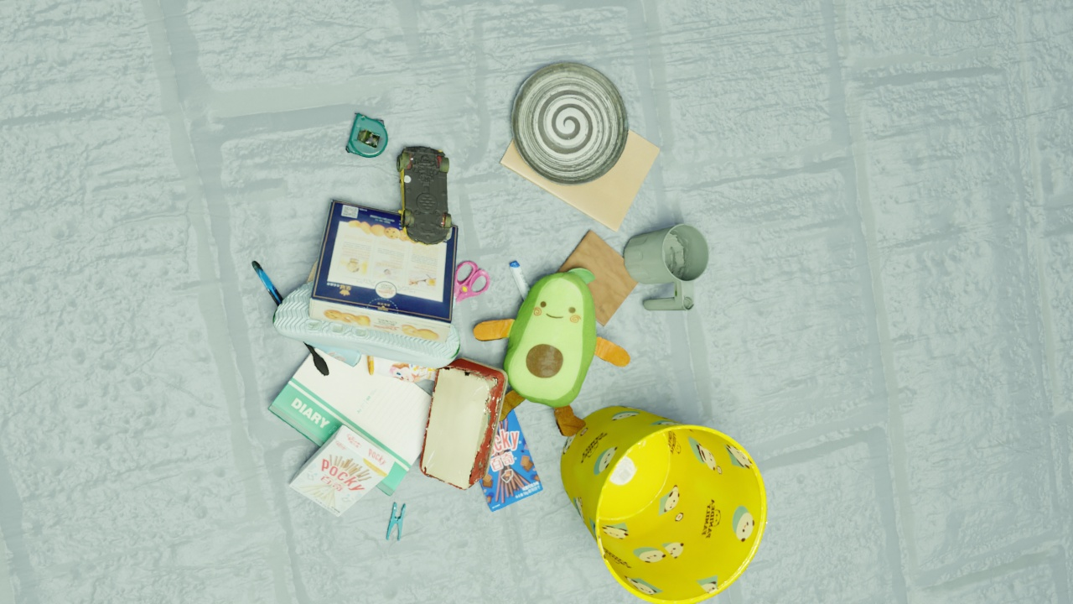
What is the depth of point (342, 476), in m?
1.029
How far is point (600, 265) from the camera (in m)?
1.155
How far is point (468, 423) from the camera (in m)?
1.027
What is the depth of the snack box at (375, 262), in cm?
102.8
